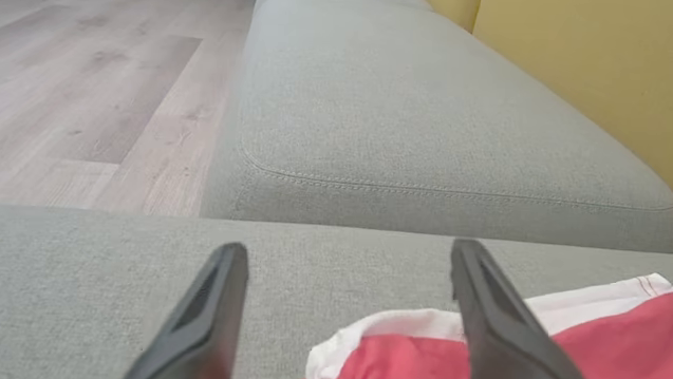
The z-distance from the camera to the surface at 163,48 is 204.2 cm.
The photo places the surface at 223,356 at a depth of 8.3 cm.
The distance from the camera to the surface at 244,27 is 255.8 cm.
Of the two, the surface at 666,376 and the surface at 544,349, the farther is the surface at 666,376.
From the look of it, the surface at 282,262 is 32.3 cm from the camera.
In camera coordinates, the surface at 173,197 has a depth of 107.6 cm.
